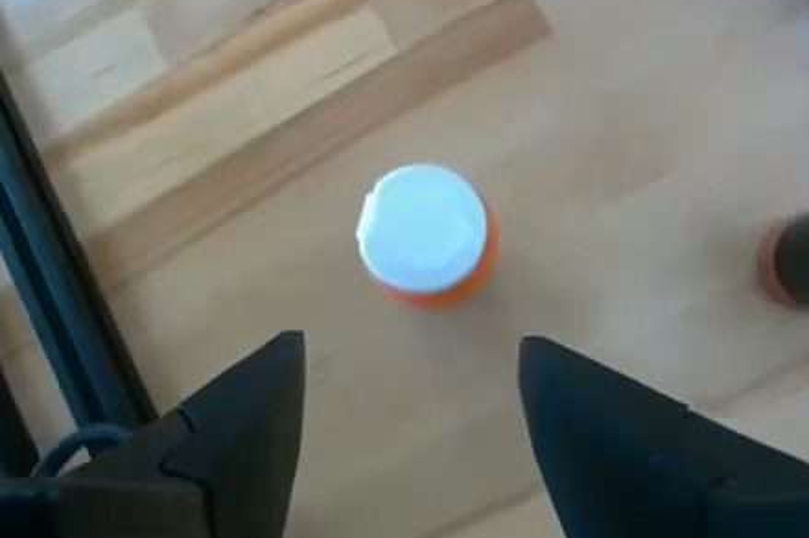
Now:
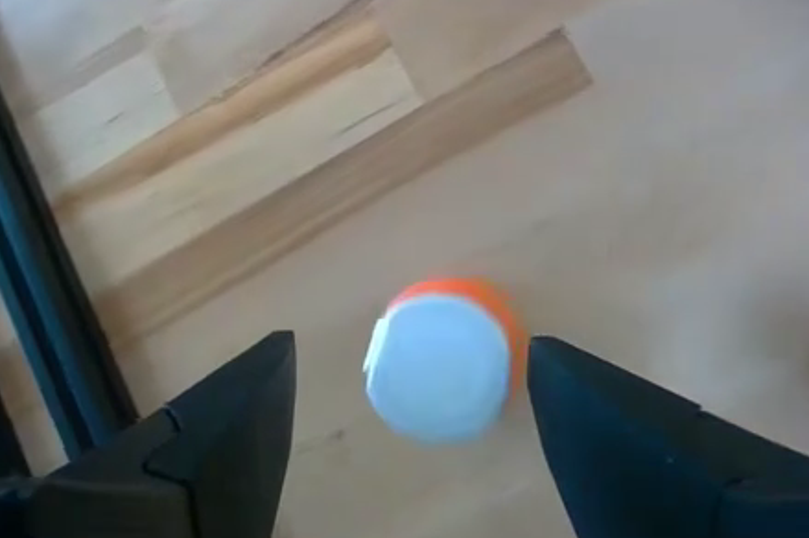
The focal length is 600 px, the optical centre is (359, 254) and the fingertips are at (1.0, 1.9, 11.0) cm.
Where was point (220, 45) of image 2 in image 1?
[206, 1]
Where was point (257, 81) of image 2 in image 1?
[242, 34]
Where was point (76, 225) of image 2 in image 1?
[65, 173]
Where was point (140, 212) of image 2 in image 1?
[130, 159]
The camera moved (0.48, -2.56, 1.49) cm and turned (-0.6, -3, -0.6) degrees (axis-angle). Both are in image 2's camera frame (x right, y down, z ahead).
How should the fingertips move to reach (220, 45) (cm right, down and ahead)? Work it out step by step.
Same point in image 1: (206, 1)
Lens distortion: small
With the camera's turn undone = (206, 1) rotated by (0.6, 3, 0.6) degrees = (241, -5)
Shift in y = -5 − 45 = -50 px
Pixels from centre = -5 − 254 = -259 px
Depth = (focal length × move down − pixels from centre × move ahead) / shift = (600 × (-2.56) − (-259) × 1.49) / (-50) = (-1536 − (-385.91)) / (-50) = -1150.09 / (-50) = 23.0 cm
Right of the camera = (x − centre x) × depth / focal length = (220 − 359) × 23.0 / 600 = -5.3 cm
Down from the camera = (y − centre y) × depth / focal length = (45 − 254) × 23.0 / 600 = -8.0 cm
Offset = (right, down, depth) − fingertips = (-5.3, -8.0, 23.0) − (1.0, 1.9, 11.0) = (-6.3, -9.9, 12.0) cm
Would closing now pinch that exact spot? no
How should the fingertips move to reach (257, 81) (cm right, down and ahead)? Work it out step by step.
Same point in image 1: (242, 34)
Lens distortion: small
With the camera's turn undone = (242, 34) rotated by (0.6, 3, 0.6) degrees = (276, 28)
Shift in y = 28 − 81 = -53 px
Pixels from centre = 28 − 254 = -226 px
Depth = (focal length × move down − pixels from centre × move ahead) / shift = (600 × (-2.56) − (-226) × 1.49) / (-53) = (-1536 − (-336.74)) / (-53) = -1199.26 / (-53) = 22.6 cm
Right of the camera = (x − centre x) × depth / focal length = (257 − 359) × 22.6 / 600 = -3.8 cm
Down from the camera = (y − centre y) × depth / focal length = (81 − 254) × 22.6 / 600 = -6.5 cm
Offset = (right, down, depth) − fingertips = (-3.8, -6.5, 22.6) − (1.0, 1.9, 11.0) = (-4.8, -8.4, 11.6) cm
Would closing now pinch that exact spot? no
